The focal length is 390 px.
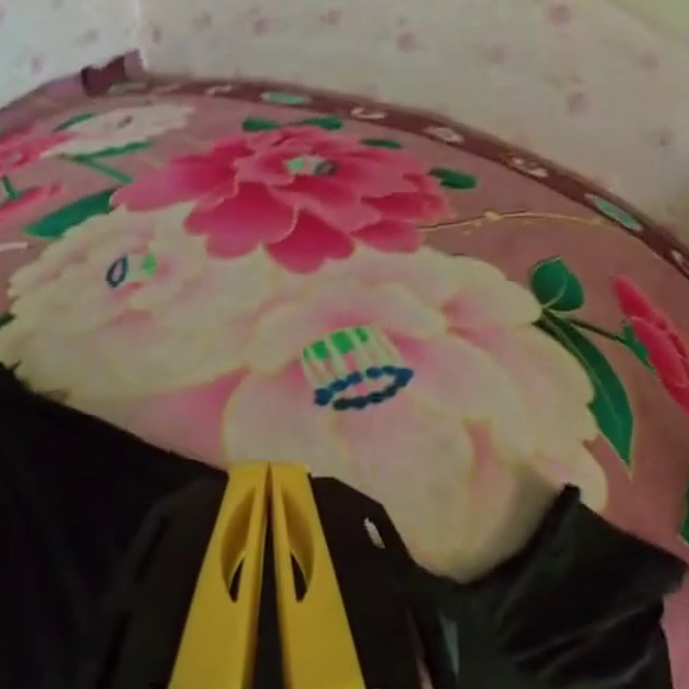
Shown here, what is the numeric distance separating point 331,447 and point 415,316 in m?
0.18

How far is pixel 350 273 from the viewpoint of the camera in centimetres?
44.1

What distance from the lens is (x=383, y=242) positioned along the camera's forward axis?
1.657 feet

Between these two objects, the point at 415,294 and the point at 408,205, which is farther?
the point at 408,205

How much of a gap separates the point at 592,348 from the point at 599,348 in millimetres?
15

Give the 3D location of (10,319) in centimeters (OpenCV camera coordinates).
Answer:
(-35.1, -5.5, 32.8)

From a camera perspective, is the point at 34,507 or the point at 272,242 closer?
the point at 34,507

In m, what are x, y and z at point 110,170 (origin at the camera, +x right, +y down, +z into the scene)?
(-0.400, -0.352, 0.624)

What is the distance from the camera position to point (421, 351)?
0.37 metres

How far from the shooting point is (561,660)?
18.1 cm

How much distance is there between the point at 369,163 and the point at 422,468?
2.042ft

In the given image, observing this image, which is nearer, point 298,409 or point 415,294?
point 298,409

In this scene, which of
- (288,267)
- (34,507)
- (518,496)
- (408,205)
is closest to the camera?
(34,507)

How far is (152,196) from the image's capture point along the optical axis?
0.54m

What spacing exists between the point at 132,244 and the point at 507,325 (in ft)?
1.46

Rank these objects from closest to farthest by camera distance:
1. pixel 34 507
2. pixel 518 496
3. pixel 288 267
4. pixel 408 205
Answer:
pixel 34 507 < pixel 518 496 < pixel 288 267 < pixel 408 205

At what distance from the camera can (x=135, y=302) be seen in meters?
0.36

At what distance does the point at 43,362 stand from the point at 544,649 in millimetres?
465

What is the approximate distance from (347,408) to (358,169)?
53.6 centimetres

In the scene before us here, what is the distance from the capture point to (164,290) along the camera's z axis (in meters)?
0.38

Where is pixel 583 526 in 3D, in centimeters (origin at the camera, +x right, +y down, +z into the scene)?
(19.6, 12.4, 25.8)

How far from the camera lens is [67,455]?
21.8cm

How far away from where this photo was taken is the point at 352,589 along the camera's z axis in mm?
68
